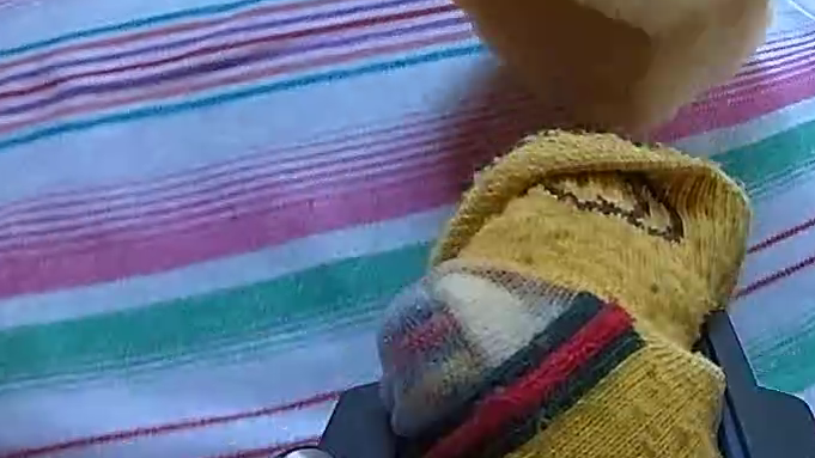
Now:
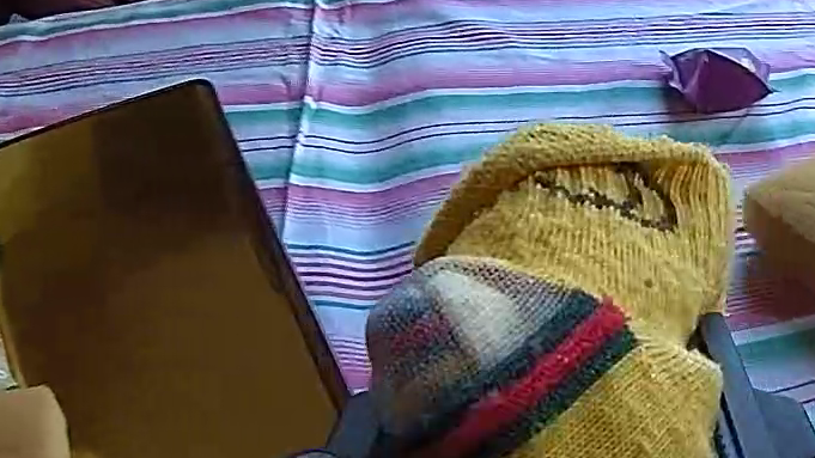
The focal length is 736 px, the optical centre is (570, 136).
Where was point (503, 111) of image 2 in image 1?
out of view
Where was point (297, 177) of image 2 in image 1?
out of view
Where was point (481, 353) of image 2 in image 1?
moved
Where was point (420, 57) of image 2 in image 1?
out of view
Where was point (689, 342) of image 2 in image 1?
on the gripper
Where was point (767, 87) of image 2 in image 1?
out of view
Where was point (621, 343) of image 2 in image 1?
on the gripper
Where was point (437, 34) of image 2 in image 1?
out of view
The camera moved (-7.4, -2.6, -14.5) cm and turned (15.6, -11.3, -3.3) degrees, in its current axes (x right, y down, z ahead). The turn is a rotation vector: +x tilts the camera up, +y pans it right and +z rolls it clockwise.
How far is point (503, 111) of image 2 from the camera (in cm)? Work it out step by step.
Match in image 1: out of view, so can't triangulate
Depth ≈ 38.3 cm
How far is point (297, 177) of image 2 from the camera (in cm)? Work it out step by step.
Match in image 1: out of view, so can't triangulate
Depth ≈ 33.0 cm
